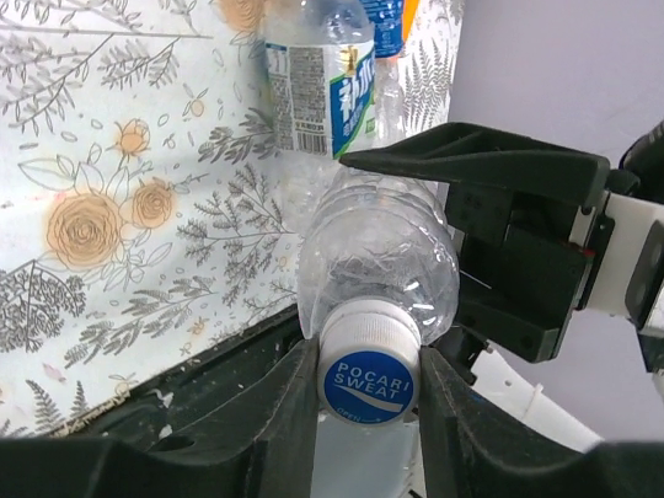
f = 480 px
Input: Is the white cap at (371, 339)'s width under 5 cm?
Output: Yes
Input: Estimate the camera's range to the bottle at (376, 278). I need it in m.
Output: ~0.163 m
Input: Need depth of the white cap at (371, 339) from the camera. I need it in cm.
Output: ~12.9 cm
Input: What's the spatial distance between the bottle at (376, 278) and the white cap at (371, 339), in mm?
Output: ~38 mm
